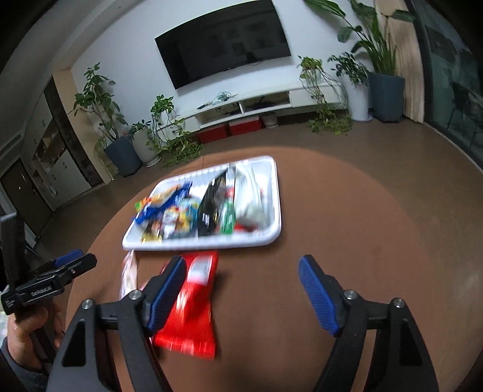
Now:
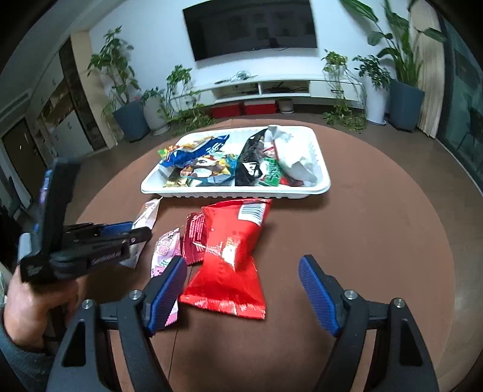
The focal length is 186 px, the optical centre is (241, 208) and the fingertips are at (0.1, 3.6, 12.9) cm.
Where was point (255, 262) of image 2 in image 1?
[211, 307]
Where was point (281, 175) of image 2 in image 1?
[235, 222]
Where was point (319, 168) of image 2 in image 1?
[273, 208]
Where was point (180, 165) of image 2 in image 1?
[151, 220]
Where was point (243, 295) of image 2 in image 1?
[197, 338]
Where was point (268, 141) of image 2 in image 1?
[230, 181]
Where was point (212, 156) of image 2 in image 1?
[177, 207]
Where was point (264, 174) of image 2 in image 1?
[221, 222]
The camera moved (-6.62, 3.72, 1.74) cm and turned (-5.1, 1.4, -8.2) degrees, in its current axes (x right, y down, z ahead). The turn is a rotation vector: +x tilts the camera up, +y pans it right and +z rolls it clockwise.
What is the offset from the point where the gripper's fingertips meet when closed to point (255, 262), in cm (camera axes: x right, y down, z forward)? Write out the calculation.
Same point in image 1: (211, 307)
Lens distortion: too large to triangulate
Estimated depth ~ 18.2 cm
Right of the camera ~ 1.5 cm
Down from the camera ~ 5.5 cm
From the fingertips = (right, down, depth) - fingertips = (1.5, 5.5, 18.2) - (0.1, 3.6, 12.9) = (1.4, 1.9, 5.3) cm
Between the fingers? no
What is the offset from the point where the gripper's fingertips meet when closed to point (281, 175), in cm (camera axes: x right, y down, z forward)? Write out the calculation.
Same point in image 1: (235, 222)
Lens distortion: small
Without the rotation = (235, 222) rotated by (5.1, -1.4, 8.2) degrees = (230, 204)
Parallax in x = 230 - 281 = -51 px
Pixels from centre = 230 - 241 = -11 px
Depth = (focal length * move right - pixels from centre * move ahead) / parallax = (186 * (-6.62) - (-11) * 1.74) / (-51) = (-1231.32 - (-19.14)) / (-51) = -1212.18 / (-51) = 23.8 cm
Right of the camera ~ 5.3 cm
Down from the camera ~ -4.4 cm
From the fingertips = (right, down, depth) - fingertips = (5.3, -4.4, 23.8) - (0.1, 3.6, 12.9) = (5.2, -8.0, 10.9) cm
Between the fingers? no
